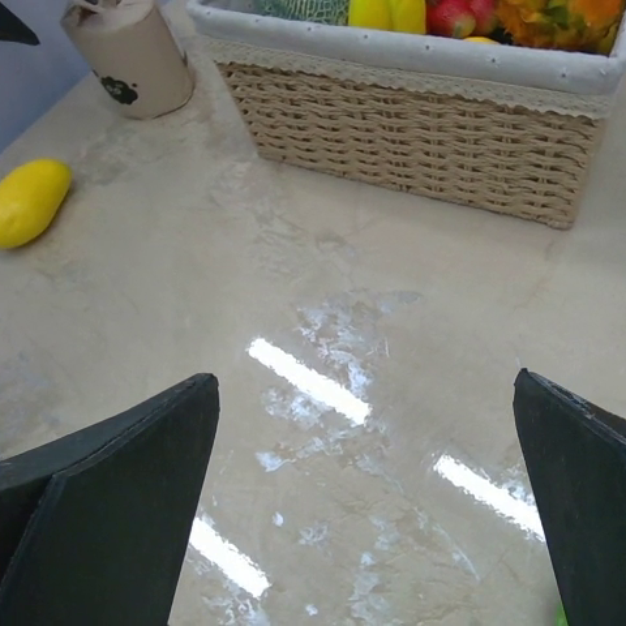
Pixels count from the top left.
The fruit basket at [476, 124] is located 330 millimeters from the end effector's fingertips.
